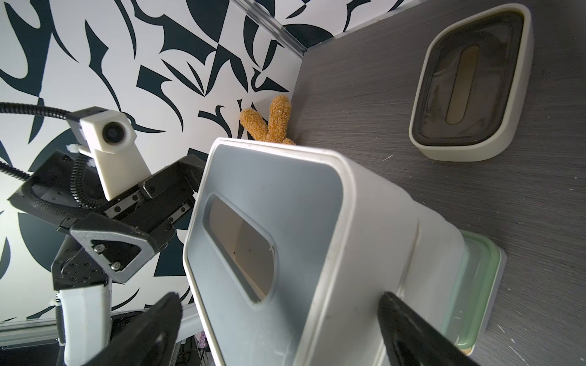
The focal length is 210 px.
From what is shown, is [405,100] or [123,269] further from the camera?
[405,100]

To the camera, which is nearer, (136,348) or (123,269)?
(136,348)

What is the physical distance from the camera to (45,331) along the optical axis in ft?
1.803

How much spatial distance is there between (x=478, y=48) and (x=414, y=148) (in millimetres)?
162

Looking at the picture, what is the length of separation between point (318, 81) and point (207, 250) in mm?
667

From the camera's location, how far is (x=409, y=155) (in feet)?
1.354

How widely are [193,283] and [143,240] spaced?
52 mm

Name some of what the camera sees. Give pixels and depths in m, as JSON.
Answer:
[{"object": "brown plush bunny", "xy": [280, 118], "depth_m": 0.665}, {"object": "dark lid", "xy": [469, 85], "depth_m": 0.302}]

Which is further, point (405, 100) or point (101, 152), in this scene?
point (405, 100)

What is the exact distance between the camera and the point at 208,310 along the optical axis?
0.474 feet

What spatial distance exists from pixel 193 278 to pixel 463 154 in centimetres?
38.5

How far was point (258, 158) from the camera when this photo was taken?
13.2cm

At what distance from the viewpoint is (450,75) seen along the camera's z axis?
1.064ft

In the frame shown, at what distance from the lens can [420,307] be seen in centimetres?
11.7

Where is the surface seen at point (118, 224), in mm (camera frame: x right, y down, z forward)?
(-141, 32, 177)

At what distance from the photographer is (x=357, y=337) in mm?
84

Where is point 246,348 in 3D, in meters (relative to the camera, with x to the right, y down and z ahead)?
(-0.018, 0.077, 0.104)

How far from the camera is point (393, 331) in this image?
0.082 metres
